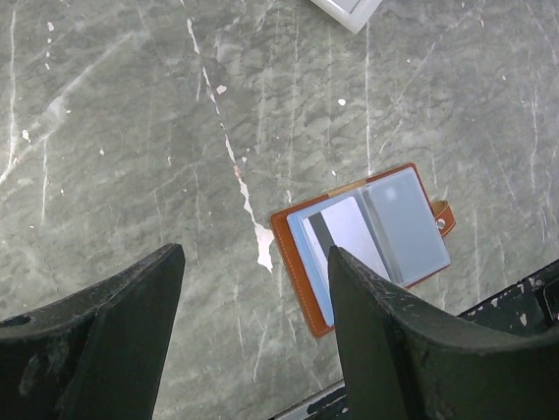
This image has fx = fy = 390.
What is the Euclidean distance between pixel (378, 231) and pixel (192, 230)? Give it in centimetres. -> 15.7 centimetres
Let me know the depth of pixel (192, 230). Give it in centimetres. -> 28.6 centimetres
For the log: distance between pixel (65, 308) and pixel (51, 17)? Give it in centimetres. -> 27.3 centimetres
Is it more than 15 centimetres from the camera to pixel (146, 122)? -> yep
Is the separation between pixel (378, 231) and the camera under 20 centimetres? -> nope
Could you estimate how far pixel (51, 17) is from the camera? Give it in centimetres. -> 27.1 centimetres
